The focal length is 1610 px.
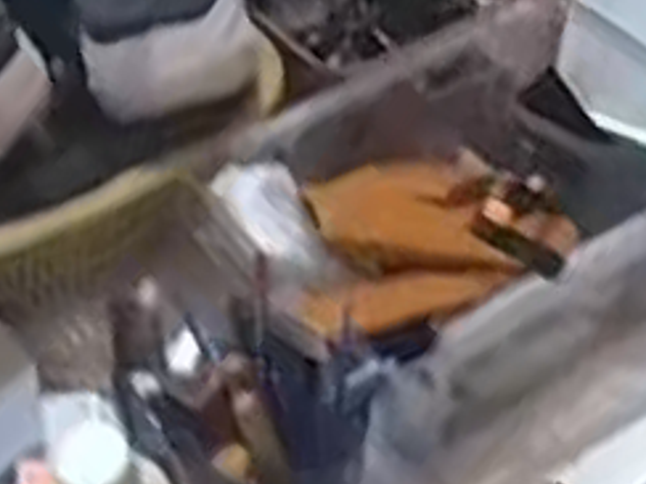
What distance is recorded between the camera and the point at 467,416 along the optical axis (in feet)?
2.523

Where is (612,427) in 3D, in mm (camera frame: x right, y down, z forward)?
(140, 89, 781)

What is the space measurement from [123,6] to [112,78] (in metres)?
0.043

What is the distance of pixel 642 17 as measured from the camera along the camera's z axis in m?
1.013

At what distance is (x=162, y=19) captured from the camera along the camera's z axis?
2.422 feet

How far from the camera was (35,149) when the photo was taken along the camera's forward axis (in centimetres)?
83.2

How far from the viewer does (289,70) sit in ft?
2.745

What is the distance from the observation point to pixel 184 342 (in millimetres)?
649

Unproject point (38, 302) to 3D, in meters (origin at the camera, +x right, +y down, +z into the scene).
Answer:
(-0.138, 0.029, 0.779)

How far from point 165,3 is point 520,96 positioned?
20.4 centimetres

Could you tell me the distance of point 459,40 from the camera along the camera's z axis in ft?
2.843

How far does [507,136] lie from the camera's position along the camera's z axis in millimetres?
827

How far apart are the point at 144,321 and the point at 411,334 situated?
0.454 feet

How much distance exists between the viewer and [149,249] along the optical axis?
2.522 ft

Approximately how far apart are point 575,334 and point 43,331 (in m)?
0.257

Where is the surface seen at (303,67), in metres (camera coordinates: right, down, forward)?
(-0.010, -0.091, 0.834)
